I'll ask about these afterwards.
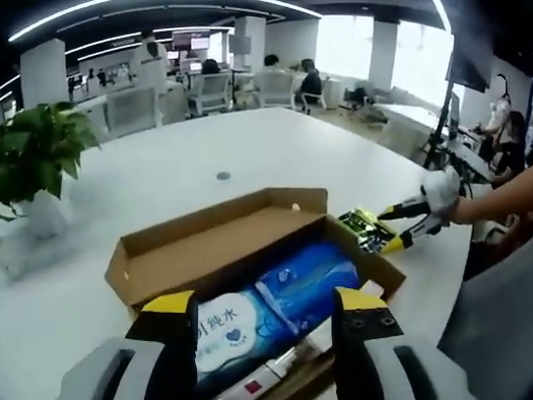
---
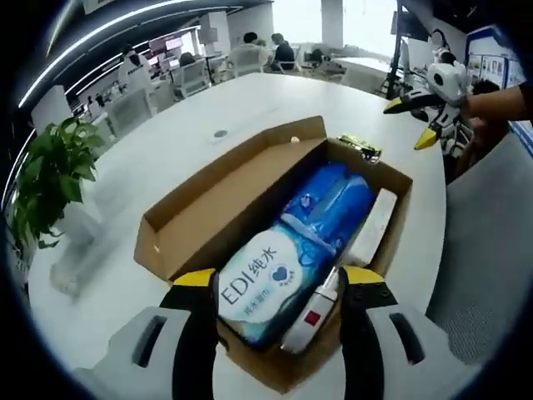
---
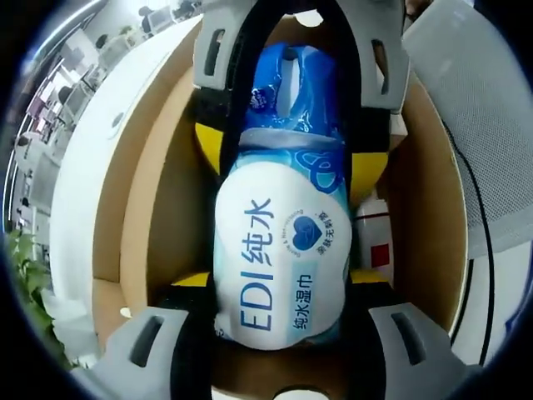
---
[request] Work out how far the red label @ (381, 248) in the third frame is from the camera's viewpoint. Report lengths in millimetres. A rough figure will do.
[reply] About 106 mm from the camera.
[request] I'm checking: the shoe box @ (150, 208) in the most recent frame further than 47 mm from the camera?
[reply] Yes
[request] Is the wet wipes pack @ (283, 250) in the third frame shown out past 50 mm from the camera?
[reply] Yes
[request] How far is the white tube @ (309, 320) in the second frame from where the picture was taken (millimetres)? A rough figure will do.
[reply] 154 mm, roughly.
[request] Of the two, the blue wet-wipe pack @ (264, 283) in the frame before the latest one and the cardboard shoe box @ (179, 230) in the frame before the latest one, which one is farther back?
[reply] The cardboard shoe box.
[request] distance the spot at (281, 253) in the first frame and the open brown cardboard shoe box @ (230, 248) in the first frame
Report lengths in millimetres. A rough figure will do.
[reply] ~68 mm
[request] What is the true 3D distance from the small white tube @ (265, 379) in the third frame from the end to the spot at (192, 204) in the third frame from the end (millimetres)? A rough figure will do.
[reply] About 372 mm apart.
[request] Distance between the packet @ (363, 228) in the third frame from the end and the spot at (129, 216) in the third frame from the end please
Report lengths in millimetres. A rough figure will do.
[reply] The distance is about 504 mm.
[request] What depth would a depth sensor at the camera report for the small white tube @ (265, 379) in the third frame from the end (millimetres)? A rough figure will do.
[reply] Roughly 173 mm from the viewpoint.
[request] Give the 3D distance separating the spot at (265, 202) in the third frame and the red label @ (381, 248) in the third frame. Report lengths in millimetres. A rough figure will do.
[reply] Estimated: 89 mm.
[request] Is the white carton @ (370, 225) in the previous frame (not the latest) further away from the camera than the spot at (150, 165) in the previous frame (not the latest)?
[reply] No
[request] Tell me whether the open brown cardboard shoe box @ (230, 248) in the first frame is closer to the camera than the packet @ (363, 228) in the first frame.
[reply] Yes
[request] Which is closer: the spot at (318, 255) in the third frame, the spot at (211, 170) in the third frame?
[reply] The spot at (318, 255) in the third frame, I think.
